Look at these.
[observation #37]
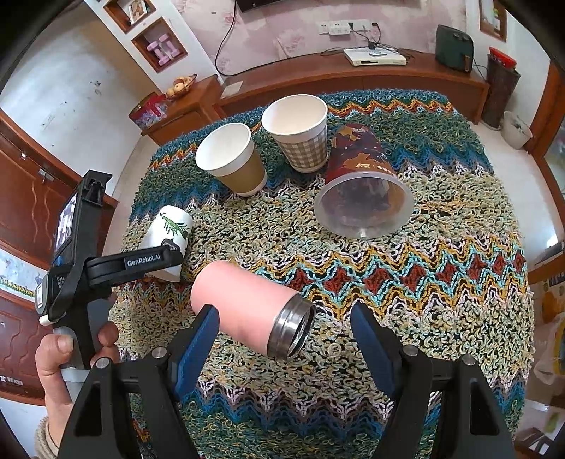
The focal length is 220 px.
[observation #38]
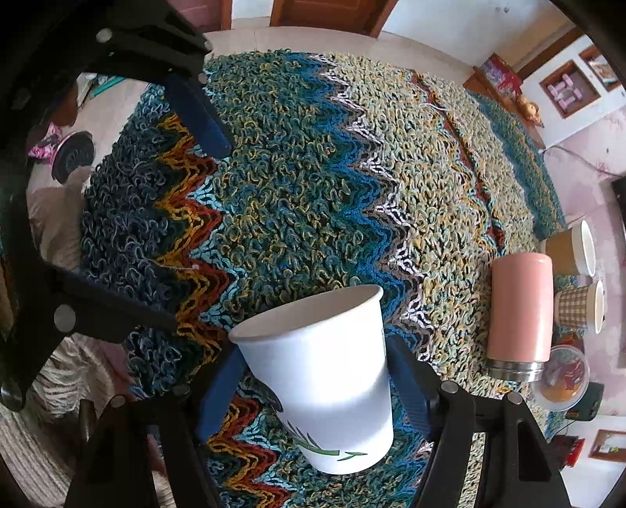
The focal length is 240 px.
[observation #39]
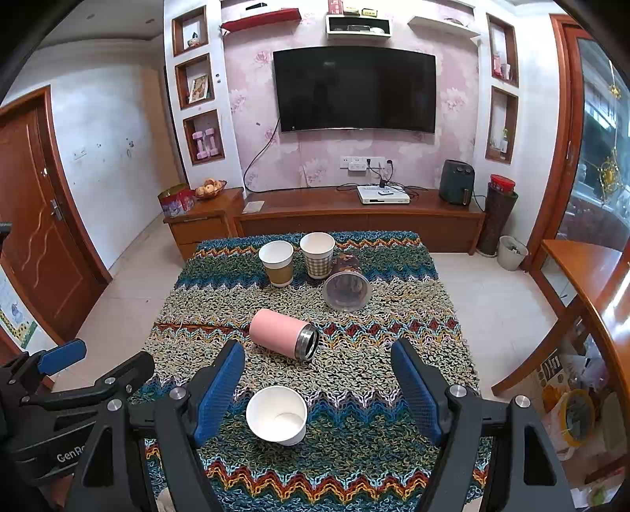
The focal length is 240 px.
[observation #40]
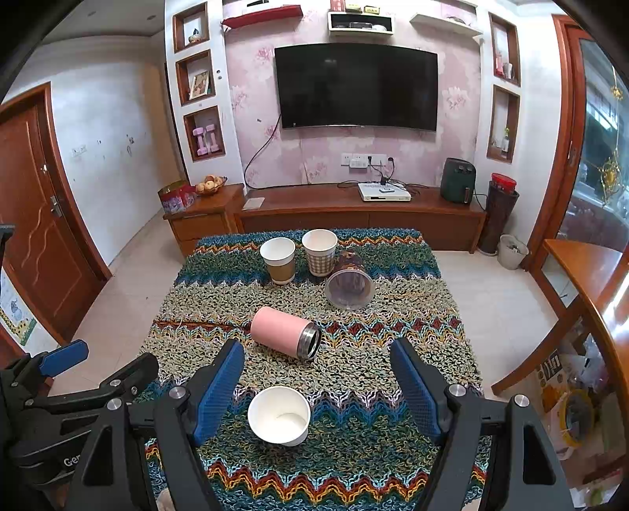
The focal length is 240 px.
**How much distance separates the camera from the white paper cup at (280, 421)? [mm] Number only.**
300

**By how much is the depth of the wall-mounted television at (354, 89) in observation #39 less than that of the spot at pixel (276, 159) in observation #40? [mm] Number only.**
393

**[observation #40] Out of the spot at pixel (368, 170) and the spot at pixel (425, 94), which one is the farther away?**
spot at pixel (368, 170)

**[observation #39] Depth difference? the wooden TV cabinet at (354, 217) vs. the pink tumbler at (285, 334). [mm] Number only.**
1108

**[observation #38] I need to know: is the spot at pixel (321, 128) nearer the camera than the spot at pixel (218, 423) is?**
no

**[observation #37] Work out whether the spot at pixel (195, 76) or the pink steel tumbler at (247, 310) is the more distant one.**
spot at pixel (195, 76)

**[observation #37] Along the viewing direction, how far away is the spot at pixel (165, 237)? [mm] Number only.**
231

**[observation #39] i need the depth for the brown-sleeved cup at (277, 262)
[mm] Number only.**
473

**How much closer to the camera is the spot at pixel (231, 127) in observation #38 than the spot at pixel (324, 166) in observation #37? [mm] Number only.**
115

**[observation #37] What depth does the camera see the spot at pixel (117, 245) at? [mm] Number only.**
1442

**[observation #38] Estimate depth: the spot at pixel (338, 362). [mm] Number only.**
81

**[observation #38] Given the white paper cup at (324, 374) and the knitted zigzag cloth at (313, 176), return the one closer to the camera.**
white paper cup

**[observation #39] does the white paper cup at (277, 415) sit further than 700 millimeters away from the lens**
no

